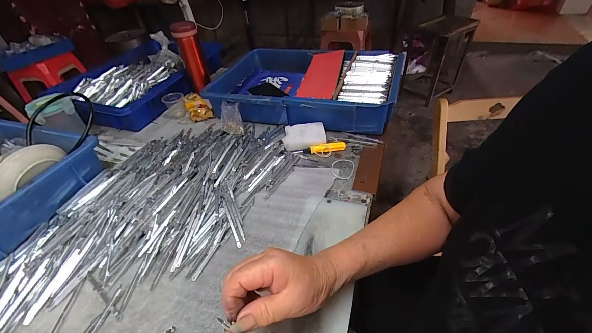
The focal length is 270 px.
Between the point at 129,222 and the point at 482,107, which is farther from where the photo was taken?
the point at 482,107

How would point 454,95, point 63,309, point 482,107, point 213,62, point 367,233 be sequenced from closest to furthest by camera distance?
point 367,233 → point 63,309 → point 482,107 → point 213,62 → point 454,95

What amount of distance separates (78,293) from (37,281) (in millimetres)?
63

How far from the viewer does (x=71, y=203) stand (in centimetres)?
45.1

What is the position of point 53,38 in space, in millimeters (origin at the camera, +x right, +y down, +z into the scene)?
(-1327, -699, 1451)

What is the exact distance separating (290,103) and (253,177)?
17.5cm

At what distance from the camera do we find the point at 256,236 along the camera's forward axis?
38.9 cm

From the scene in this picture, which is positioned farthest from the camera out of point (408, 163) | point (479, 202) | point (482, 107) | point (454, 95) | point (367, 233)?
point (454, 95)

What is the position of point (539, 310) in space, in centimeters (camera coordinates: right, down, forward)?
(16.9, 10.0, 18.4)

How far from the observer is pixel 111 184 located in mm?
463

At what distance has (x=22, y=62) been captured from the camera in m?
1.353

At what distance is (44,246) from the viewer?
383 mm

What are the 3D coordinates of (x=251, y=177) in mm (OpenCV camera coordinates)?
(-77, 20, 466)

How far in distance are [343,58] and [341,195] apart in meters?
0.384

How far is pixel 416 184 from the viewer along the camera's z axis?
120.0cm

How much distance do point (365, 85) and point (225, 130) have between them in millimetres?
315

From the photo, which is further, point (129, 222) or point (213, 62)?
point (213, 62)

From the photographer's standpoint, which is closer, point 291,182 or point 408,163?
point 291,182

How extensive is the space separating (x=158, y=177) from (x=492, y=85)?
6.511 feet

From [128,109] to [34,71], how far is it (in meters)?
1.395

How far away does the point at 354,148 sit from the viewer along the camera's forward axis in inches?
20.22

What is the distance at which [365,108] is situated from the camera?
1.609 feet

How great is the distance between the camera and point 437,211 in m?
0.308
